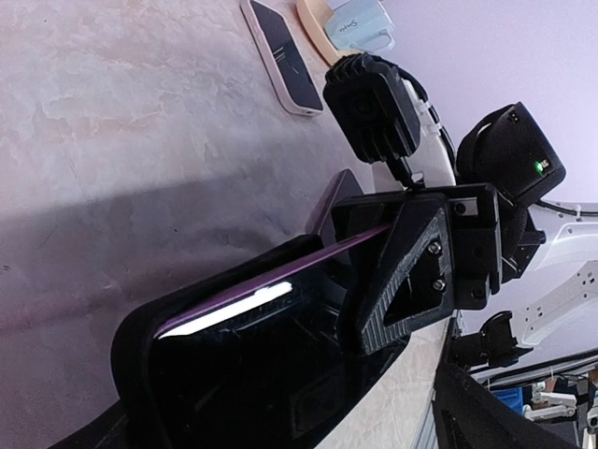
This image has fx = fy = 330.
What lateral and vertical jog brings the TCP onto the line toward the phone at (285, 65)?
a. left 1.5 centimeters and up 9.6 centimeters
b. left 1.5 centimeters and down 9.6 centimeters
a
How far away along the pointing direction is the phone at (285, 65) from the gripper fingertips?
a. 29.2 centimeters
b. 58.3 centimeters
a
